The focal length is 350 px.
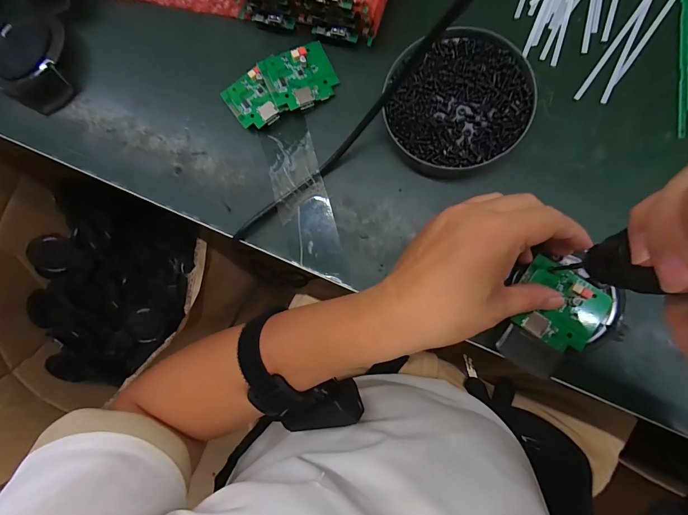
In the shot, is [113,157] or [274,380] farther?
[113,157]

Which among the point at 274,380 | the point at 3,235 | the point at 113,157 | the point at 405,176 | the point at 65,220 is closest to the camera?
the point at 274,380

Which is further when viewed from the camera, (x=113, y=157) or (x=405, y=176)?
(x=113, y=157)

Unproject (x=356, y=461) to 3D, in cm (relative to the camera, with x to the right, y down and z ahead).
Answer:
(1.0, 15.6, 26.8)

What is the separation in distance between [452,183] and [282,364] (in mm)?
197

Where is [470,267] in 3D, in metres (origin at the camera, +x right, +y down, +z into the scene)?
(0.073, 0.006, 0.202)

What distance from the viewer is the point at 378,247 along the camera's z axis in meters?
0.29

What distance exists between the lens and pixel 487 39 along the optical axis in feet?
0.91

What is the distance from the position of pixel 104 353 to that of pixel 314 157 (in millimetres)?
785

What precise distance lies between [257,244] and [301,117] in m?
0.12

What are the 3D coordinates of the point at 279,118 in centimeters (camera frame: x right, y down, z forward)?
(-5.7, -12.2, 30.8)

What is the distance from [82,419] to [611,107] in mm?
465

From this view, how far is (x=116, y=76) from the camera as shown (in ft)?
1.11

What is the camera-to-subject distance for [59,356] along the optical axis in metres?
0.77

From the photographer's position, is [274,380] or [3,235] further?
[3,235]

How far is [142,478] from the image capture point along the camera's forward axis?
228 mm

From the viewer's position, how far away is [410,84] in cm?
28.1

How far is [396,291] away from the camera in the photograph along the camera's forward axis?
223 millimetres

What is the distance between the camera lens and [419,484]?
0.25 meters

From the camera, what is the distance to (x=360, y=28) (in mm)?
294

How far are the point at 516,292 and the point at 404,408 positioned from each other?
17.2 cm

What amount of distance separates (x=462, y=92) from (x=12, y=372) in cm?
90.8

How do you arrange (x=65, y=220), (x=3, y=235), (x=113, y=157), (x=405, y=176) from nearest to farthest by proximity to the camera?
1. (x=405, y=176)
2. (x=113, y=157)
3. (x=3, y=235)
4. (x=65, y=220)
